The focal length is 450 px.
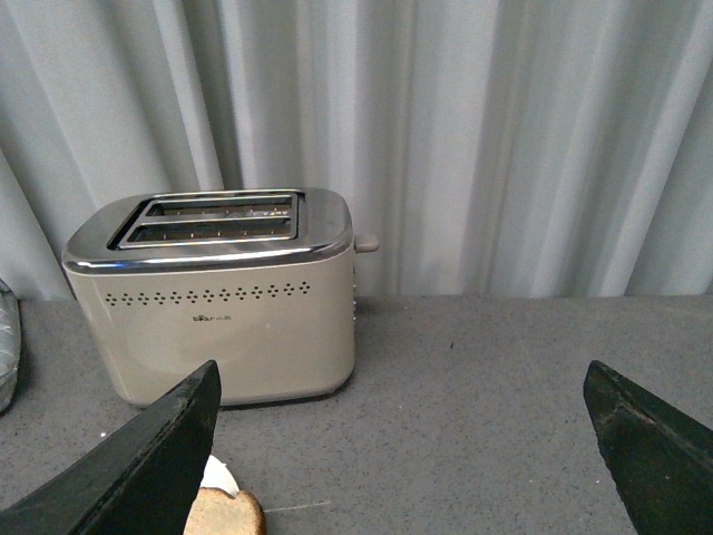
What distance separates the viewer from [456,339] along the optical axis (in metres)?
0.547

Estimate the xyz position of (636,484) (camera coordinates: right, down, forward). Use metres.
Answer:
(0.053, 0.040, 0.083)

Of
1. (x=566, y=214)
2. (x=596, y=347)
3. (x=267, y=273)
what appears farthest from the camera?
(x=566, y=214)

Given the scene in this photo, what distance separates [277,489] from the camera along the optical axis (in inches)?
14.79

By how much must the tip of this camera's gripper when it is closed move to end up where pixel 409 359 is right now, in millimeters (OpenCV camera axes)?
(52, 78, 413)

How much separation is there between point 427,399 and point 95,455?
1.380 feet

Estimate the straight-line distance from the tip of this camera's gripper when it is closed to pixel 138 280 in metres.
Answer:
0.313

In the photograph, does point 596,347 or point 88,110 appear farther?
point 596,347

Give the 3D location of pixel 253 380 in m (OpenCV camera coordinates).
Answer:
(-0.099, 0.103, 0.423)

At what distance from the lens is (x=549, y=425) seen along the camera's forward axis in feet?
1.415

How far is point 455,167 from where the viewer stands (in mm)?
543

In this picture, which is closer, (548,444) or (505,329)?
(548,444)

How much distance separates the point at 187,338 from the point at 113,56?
0.322 metres

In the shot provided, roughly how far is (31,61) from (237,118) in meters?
0.219

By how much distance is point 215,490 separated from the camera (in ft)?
1.125

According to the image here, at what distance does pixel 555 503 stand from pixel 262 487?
245mm

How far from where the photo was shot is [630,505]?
0.281 ft

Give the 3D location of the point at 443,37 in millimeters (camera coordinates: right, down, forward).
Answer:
(95, -259, 485)

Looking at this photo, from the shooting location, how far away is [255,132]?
1.708ft

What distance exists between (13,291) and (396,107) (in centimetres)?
56.9

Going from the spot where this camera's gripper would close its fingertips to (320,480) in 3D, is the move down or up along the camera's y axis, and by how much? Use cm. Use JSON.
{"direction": "down", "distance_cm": 15.8}

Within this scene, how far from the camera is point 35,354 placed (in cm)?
52.2

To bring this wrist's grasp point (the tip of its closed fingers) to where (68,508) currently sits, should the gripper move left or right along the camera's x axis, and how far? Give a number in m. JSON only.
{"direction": "left", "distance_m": 0.047}

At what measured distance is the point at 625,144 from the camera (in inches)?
21.96

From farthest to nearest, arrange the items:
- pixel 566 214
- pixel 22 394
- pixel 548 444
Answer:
pixel 566 214 → pixel 22 394 → pixel 548 444

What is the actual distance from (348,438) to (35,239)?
1.595 ft

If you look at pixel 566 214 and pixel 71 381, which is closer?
pixel 71 381
